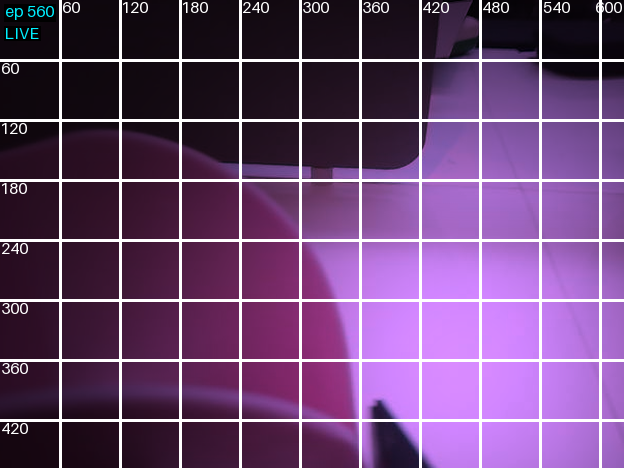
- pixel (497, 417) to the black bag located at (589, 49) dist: 68.1 centimetres.
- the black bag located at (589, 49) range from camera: 72.3 centimetres.
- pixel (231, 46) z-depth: 41.5 centimetres.
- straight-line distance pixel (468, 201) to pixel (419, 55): 14.5 centimetres.
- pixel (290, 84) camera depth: 42.9 centimetres.
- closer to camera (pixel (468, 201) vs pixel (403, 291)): Pixel (403, 291).
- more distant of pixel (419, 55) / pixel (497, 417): Pixel (419, 55).
